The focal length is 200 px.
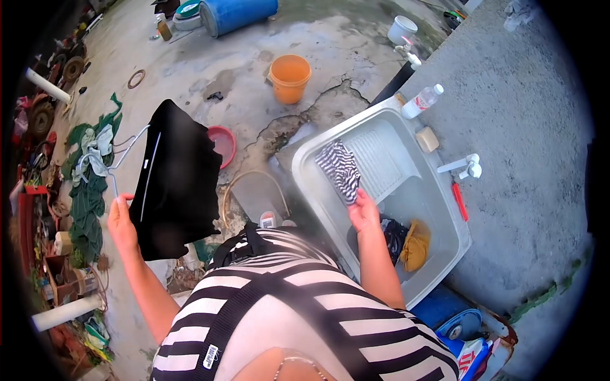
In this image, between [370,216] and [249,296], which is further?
[370,216]

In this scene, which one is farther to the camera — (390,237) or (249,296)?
(390,237)

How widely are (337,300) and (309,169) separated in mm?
490

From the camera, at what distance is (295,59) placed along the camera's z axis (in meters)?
1.288

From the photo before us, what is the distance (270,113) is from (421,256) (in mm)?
1643

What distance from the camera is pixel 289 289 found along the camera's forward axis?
20.9cm

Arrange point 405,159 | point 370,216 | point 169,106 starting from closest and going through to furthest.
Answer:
point 169,106, point 370,216, point 405,159

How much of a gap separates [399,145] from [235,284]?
2.616ft

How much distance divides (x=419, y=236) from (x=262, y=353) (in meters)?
0.897

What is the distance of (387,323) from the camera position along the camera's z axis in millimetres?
181

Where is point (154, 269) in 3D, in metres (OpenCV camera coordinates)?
(-1.350, 0.740, 1.295)

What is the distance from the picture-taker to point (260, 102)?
1.673 m

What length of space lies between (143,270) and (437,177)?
3.291 ft

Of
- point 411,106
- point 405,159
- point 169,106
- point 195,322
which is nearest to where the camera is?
point 195,322

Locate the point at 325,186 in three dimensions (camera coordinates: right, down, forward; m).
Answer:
(0.080, -0.009, 0.657)

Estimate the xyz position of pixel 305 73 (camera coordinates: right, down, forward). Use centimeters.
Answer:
(2.9, -92.2, 137.7)

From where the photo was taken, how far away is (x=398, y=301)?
37.0 centimetres

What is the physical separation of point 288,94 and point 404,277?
62.05 inches

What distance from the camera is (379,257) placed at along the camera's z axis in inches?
17.26

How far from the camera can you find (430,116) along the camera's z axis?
628 mm

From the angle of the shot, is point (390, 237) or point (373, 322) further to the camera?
point (390, 237)

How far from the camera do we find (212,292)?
19.1cm

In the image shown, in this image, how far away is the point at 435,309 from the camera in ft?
2.032
